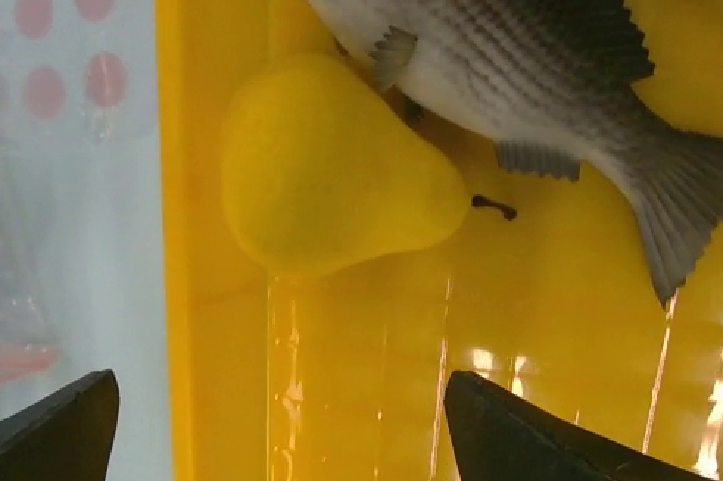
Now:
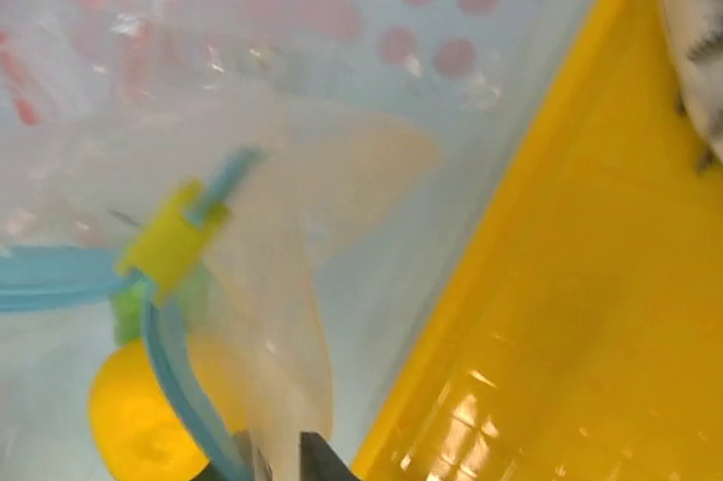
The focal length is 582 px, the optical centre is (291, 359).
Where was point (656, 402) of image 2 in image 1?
hidden
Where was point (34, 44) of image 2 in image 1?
out of view
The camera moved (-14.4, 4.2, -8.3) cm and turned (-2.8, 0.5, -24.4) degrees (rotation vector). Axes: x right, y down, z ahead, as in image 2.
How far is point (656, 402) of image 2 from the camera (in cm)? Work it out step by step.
In image 1: hidden, so can't triangulate
Depth by eye ≈ 32.5 cm
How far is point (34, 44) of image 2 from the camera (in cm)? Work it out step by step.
In image 1: out of view, so can't triangulate
Depth by eye ≈ 49.7 cm
